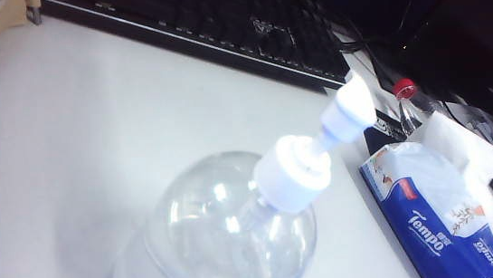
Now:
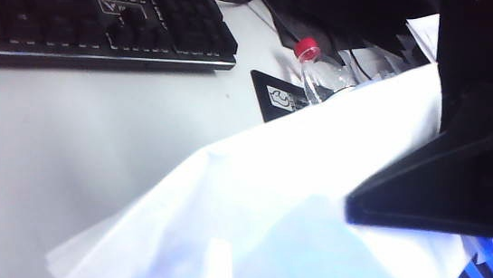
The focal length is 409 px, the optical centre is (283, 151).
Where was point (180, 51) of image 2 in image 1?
[306, 66]
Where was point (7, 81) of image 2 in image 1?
[190, 64]
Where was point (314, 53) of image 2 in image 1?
[411, 92]
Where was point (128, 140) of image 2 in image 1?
[265, 121]
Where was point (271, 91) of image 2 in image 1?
hidden
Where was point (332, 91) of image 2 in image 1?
[425, 126]
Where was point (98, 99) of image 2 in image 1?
[245, 89]
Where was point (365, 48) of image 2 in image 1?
[456, 103]
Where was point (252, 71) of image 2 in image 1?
hidden
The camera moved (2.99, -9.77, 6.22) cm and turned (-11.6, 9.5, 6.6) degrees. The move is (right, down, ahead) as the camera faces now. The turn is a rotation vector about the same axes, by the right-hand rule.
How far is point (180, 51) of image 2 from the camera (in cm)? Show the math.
In image 1: (306, 66)
Lens distortion: small
With the camera's turn undone = (306, 66) rotated by (11.6, -9.5, -6.6) degrees = (221, -25)
Disparity in y = -25 - 51 = -76 px
Pixels from centre = -25 - 151 = -176 px
Depth = (focal length · move down - pixels from centre · move ahead) / disparity = (409 · (-9.77) - (-176) · 6.22) / (-76) = (-3995.93 - (-1094.72)) / (-76) = -2901.21 / (-76) = 38.2 cm
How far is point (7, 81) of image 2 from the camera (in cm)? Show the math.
In image 1: (190, 64)
Lens distortion: small
With the camera's turn undone = (190, 64) rotated by (11.6, -9.5, -6.6) degrees = (90, -19)
Disparity in y = -19 - 81 = -100 px
Pixels from centre = -19 - 151 = -170 px
Depth = (focal length · move down - pixels from centre · move ahead) / disparity = (409 · (-9.77) - (-170) · 6.22) / (-100) = (-3995.93 - (-1057.4)) / (-100) = -2938.53 / (-100) = 29.4 cm
